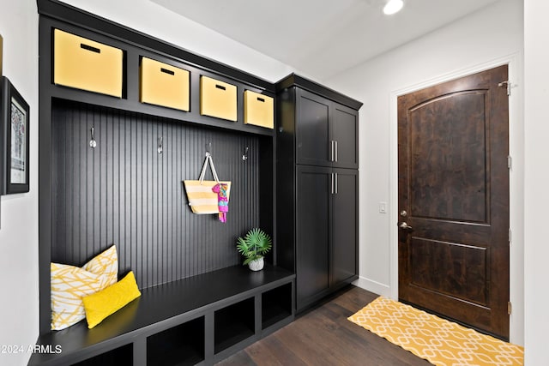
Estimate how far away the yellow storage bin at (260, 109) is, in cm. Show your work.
Opposite edges: (258, 93), (258, 126)
True size ≈ 31.0 cm
Size in pixels = 126 - 93 = 33 px
Focal length ≈ 230 px
Depth = focal length × true size / size in pixels = 230 × 31.0 / 33 = 216.1 cm
